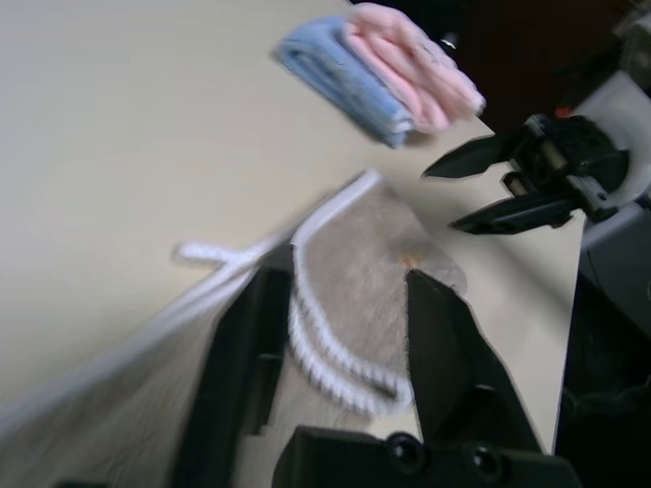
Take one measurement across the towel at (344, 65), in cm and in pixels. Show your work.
Physical size ≈ 14.3 cm
Endpoints: (297, 29), (410, 117)
Size in pixels = √((410 − 297)² + (117 − 29)²) = 143 px
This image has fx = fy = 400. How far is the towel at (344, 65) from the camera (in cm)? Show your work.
Depth = focal length × physical size / size in pixels = 400 × 14.3 / 143 = 40.0 cm
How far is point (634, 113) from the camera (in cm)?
24.0
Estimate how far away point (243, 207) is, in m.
0.28
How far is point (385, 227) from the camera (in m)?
0.33
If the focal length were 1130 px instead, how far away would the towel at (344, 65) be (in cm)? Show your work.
Depth = focal length × physical size / size in pixels = 1130 × 14.3 / 143 = 113.0 cm
